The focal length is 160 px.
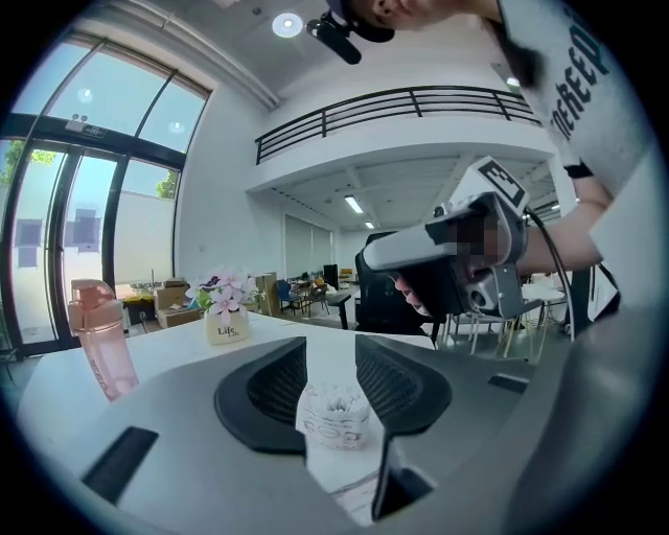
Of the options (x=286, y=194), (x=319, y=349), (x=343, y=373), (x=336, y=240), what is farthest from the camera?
(x=336, y=240)

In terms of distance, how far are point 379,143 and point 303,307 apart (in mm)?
3232

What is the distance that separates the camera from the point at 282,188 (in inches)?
118.88

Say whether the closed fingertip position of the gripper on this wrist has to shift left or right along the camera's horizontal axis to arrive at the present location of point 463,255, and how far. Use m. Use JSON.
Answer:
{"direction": "right", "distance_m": 0.100}

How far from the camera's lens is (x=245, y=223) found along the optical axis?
2521mm

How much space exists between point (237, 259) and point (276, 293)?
3.290 ft

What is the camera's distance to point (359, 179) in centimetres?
261.7

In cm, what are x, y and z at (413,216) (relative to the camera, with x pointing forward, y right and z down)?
(444.9, 247.4, -143.7)

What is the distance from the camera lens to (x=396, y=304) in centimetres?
104.5

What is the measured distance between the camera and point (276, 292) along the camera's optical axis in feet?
9.881

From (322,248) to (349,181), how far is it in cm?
252.0

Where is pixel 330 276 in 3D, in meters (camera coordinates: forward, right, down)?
(4.772, -0.066, 0.395)

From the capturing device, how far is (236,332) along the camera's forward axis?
1.128ft

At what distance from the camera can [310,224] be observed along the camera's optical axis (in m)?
4.437

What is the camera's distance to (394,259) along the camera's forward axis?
0.386 ft

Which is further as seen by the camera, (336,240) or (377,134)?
(336,240)

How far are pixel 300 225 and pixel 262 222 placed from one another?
50.03 inches

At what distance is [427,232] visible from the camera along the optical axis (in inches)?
4.32

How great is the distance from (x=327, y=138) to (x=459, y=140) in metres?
1.710

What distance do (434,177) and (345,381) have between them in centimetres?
342.0

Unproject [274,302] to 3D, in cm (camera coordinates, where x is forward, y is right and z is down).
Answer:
(292.6, -114.2, 76.5)

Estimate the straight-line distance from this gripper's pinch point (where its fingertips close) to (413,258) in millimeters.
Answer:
78

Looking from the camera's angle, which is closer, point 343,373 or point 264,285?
point 343,373

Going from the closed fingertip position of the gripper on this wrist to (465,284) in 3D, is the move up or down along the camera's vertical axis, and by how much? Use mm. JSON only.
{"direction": "up", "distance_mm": 33}

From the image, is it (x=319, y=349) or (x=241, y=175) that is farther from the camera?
(x=241, y=175)

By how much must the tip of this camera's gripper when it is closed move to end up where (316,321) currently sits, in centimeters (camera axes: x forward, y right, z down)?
(248.7, -29.5, 94.0)

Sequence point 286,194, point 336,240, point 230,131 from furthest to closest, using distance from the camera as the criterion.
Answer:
point 336,240 → point 286,194 → point 230,131
